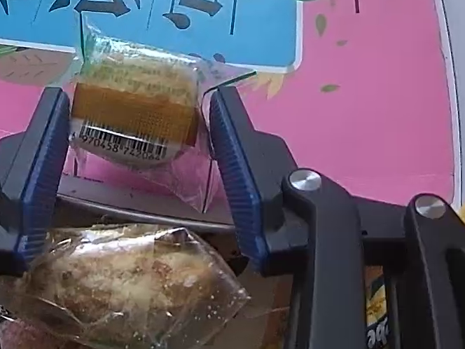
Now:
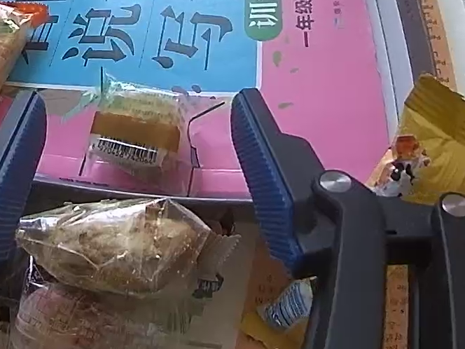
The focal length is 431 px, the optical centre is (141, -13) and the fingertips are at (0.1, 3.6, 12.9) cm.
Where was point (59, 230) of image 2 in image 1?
[37, 269]
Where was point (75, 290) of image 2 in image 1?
[56, 337]
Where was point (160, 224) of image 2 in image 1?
[173, 265]
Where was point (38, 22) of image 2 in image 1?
out of view
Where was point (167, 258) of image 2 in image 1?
[181, 317]
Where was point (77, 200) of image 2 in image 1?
[63, 222]
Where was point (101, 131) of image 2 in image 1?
[86, 114]
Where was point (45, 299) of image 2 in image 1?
[19, 337]
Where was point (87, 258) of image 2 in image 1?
[71, 312]
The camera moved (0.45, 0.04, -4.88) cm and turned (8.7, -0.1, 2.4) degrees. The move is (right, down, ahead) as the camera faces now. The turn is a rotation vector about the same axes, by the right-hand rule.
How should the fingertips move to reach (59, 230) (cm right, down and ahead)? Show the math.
In image 1: (37, 269)
Lens distortion: too large to triangulate
Estimated depth: about 12.1 cm
Right of the camera: about -2.7 cm
Down from the camera: about 7.8 cm
From the fingertips = (right, down, depth) - fingertips = (-2.7, 7.8, 12.1) - (0.1, 3.6, 12.9) = (-2.8, 4.2, -0.8) cm
Between the fingers? no
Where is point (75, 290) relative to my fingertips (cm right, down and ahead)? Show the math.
In image 1: (56, 337)
Lens distortion: too large to triangulate
Estimated depth: about 12.2 cm
Right of the camera: about -2.3 cm
Down from the camera: about 10.6 cm
From the fingertips = (right, down, depth) - fingertips = (-2.3, 10.6, 12.2) - (0.1, 3.6, 12.9) = (-2.4, 7.0, -0.7) cm
Between the fingers? no
